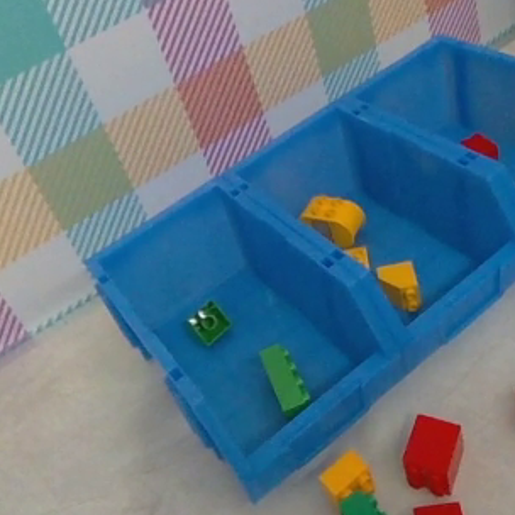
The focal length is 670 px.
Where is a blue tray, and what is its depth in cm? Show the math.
Position in the image: (448, 209)
Opposite edges: (303, 124), (455, 332)
Apparent size = √((455 - 303)² + (332 - 124)²) = 258 px
Actual size ≈ 24.6 cm
Distance from the camera = focal length · actual size / apparent size = 670 · 24.6 / 258 = 63.9 cm
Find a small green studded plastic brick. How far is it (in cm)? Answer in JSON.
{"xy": [207, 322], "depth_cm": 62.0}
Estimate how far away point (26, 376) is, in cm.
66.5
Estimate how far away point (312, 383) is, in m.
0.563
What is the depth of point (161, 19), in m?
0.670
